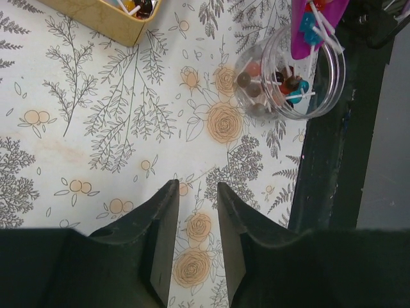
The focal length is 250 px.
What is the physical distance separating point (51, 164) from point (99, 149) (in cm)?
3.7

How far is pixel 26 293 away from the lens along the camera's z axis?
2.9 centimetres

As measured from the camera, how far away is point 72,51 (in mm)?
195

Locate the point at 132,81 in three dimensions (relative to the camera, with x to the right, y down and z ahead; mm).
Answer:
(-58, -64, 214)

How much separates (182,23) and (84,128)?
0.13 meters

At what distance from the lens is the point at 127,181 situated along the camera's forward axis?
0.715 ft

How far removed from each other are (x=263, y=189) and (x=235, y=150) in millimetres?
57

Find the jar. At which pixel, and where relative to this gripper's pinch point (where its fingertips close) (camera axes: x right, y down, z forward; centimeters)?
(291, 79), offset (9.3, -9.4, 10.1)

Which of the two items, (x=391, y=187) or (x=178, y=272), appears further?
(x=391, y=187)

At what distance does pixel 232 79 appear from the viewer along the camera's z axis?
25.3 cm

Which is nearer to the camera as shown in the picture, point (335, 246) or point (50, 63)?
point (335, 246)

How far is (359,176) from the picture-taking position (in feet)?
1.12

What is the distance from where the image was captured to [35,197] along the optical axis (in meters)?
0.19

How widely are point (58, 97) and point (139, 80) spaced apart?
66 millimetres

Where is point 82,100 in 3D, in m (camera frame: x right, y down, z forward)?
(-0.094, -0.045, 0.200)

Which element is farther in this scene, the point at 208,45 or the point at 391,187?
the point at 391,187

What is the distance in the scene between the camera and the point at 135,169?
220 millimetres

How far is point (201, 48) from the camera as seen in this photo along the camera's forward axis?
0.24 meters
